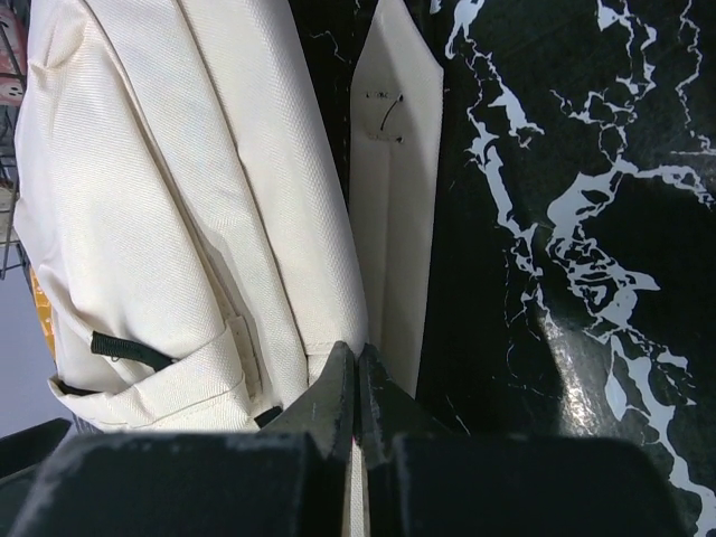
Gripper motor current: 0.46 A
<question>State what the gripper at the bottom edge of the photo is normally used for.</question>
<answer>Grasping and holding objects</answer>
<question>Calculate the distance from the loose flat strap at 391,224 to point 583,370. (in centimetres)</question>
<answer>9.1 centimeters</answer>
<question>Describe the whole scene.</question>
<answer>Cream-white fabric with long folds and dark stitched details lies on a shiny black surface with white marble-like veins. A flat, pale strip with a pointed end and a small dark stitch mark lies beside it. Dark gripper parts reach in from the bottom, and part of a wire rack shows at the left edge.</answer>
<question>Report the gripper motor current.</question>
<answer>0.46 A</answer>
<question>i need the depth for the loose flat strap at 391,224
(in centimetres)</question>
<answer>18.2 centimeters</answer>
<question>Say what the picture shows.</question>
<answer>A dark gripper is positioned over cream-white fabric lying on a black, white-veined surface.</answer>
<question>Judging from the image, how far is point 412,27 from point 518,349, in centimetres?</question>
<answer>13.0 centimeters</answer>
